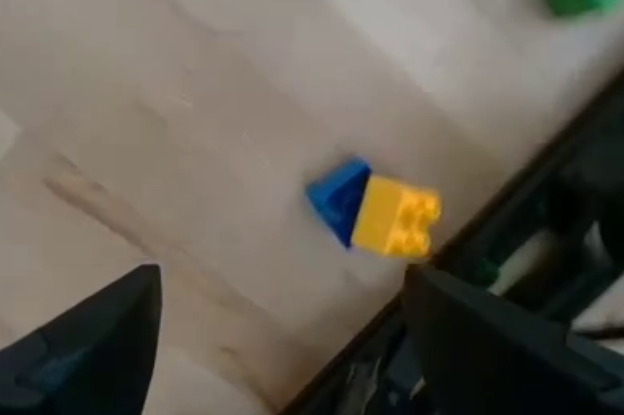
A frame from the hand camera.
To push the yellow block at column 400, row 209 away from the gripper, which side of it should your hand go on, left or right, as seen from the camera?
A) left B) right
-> A
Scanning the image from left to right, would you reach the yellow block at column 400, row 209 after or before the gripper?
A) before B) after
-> B
